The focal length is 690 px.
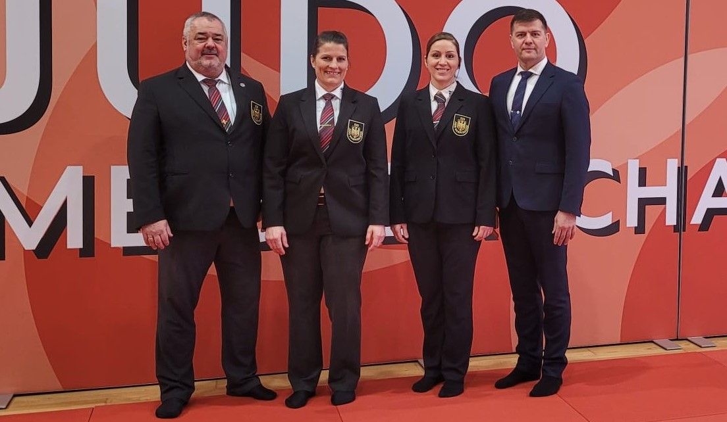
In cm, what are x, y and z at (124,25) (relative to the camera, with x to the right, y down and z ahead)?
(-116, -91, 337)

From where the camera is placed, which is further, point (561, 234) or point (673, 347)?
point (673, 347)

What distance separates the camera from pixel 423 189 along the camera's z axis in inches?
125

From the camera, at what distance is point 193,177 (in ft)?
9.87

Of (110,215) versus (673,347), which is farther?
(673,347)

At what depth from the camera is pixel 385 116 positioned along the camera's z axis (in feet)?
12.3

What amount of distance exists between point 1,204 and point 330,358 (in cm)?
174

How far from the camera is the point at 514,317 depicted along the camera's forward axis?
3982 millimetres

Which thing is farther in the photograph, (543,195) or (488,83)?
(488,83)

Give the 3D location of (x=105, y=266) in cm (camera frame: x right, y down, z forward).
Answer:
(-129, 28, 344)

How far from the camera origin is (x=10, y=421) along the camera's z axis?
309 centimetres

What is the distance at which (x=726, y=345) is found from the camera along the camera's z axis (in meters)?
4.16

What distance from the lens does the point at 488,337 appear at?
13.2ft

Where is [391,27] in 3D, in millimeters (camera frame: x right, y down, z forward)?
(151, -990, 3732)

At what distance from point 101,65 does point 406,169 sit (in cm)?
156

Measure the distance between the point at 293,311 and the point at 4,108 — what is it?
1676mm

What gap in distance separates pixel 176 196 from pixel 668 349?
9.66 ft

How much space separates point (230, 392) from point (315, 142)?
129cm

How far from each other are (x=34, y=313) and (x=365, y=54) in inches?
84.0

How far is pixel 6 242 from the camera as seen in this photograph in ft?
10.9

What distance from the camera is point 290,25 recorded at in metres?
3.58
